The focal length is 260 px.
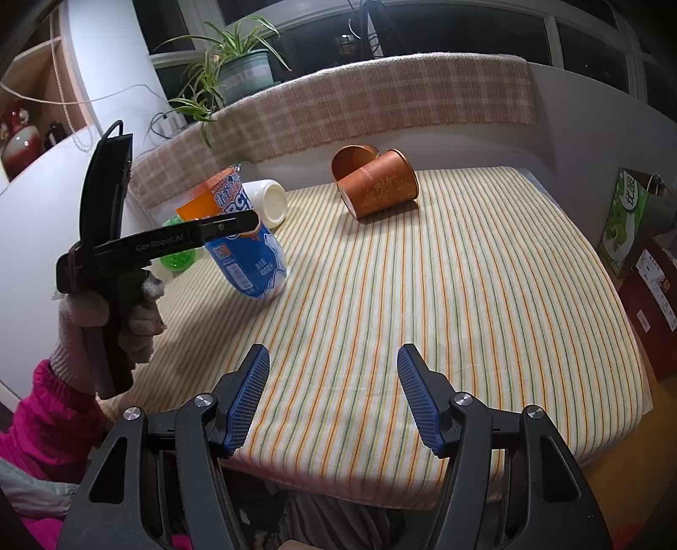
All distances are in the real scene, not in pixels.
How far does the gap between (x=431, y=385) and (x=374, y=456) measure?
8.7 cm

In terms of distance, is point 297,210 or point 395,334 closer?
point 395,334

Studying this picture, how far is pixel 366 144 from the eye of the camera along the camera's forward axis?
0.406 m

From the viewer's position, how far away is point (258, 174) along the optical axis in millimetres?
479

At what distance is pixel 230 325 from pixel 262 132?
359 millimetres

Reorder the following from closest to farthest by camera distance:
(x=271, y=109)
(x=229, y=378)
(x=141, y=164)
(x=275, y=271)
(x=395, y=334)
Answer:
(x=229, y=378) → (x=395, y=334) → (x=275, y=271) → (x=271, y=109) → (x=141, y=164)

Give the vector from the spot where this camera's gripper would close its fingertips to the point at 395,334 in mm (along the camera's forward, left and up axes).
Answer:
(66, -47, -4)

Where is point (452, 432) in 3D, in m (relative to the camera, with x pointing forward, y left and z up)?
(0.064, -0.037, -0.046)

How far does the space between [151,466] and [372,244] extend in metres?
0.268

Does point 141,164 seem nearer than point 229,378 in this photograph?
No

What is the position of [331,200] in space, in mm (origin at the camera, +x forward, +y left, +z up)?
(381, 4, 123)

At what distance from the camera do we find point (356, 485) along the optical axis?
0.129 metres

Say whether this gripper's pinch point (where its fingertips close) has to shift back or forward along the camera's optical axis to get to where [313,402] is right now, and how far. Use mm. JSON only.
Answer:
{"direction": "forward", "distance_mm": 43}

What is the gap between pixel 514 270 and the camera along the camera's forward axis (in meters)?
0.199

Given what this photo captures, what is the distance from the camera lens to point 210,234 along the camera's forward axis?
0.168 meters

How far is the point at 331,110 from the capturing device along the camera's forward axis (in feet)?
1.206

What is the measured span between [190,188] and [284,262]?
0.436m

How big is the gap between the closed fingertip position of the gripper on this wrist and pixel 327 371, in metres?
0.067

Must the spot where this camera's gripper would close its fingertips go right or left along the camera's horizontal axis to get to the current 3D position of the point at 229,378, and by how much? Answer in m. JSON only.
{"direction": "left", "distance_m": 0.041}

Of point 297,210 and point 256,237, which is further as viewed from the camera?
point 297,210

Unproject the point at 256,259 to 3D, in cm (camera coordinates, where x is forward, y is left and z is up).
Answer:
(22.7, 6.9, 2.1)

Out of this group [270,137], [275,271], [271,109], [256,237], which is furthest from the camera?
[270,137]

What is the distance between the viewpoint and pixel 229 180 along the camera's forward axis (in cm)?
19.1

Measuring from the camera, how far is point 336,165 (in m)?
0.361

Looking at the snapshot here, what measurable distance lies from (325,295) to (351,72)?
1.160ft

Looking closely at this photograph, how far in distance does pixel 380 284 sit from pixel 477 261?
0.322ft

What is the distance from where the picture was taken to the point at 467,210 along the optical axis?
0.913 feet
